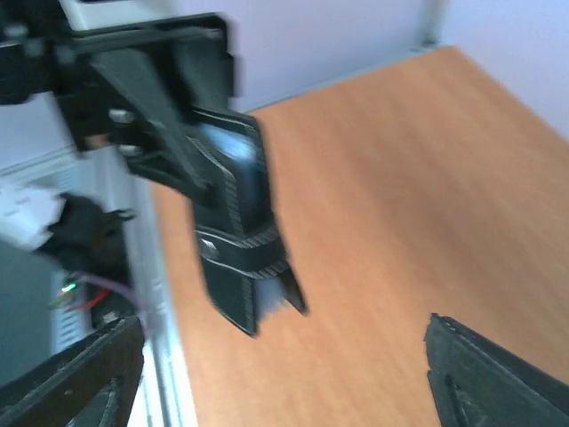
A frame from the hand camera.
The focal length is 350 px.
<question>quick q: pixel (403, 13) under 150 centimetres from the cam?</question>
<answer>Yes.</answer>
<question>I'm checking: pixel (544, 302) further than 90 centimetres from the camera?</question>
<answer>No.</answer>
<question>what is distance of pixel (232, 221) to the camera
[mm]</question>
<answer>Approximately 139 millimetres.</answer>
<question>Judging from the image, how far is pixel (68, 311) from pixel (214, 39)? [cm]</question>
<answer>Approximately 50.2 centimetres.</answer>
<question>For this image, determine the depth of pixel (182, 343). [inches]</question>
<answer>Approximately 18.8 inches.</answer>
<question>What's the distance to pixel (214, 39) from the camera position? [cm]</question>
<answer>Approximately 17.8 centimetres.</answer>
